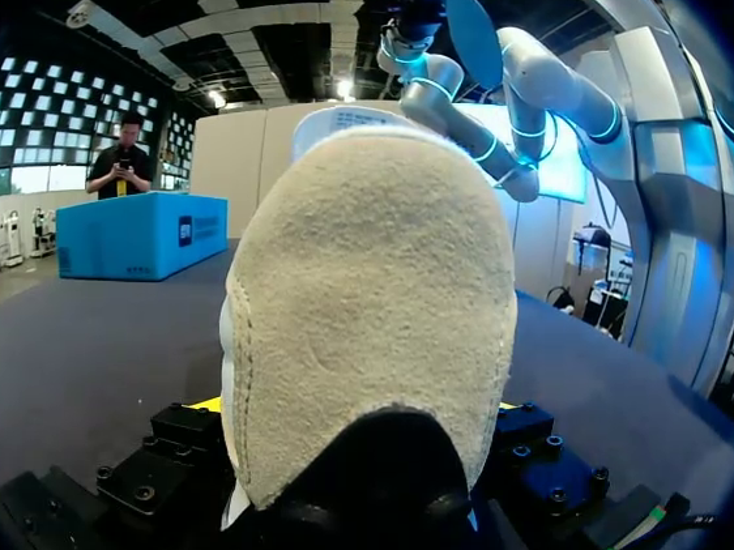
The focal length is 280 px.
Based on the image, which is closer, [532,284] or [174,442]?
[174,442]

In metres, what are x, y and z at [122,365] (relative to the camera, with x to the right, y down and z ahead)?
(-0.181, 0.065, 0.136)

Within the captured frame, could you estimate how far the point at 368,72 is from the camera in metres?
4.265

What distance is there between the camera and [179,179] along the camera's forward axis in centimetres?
429.2

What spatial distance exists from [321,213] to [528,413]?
0.089 m

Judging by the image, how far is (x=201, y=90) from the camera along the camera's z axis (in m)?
3.908

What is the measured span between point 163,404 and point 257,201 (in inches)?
97.69

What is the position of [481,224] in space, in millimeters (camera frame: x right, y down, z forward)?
(25, -11, 57)

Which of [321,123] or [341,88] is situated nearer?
[321,123]

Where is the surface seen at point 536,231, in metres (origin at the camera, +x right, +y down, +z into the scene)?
(1.597, -0.420, 2.237)

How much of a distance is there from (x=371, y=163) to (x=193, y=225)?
0.540 metres

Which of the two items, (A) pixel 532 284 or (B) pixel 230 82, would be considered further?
(B) pixel 230 82

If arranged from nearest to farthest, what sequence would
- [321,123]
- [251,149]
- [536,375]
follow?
[321,123] < [536,375] < [251,149]

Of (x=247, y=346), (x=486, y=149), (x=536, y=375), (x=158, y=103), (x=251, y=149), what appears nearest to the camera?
(x=247, y=346)

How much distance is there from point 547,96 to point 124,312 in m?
0.708

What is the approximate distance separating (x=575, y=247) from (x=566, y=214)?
370 millimetres

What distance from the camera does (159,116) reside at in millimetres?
3639

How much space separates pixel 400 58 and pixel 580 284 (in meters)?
2.758

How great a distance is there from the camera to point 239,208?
2.331 m

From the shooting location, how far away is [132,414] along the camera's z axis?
0.319ft

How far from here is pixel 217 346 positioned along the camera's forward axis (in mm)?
194

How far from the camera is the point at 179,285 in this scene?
336 millimetres

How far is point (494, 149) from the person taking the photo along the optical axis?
462 millimetres
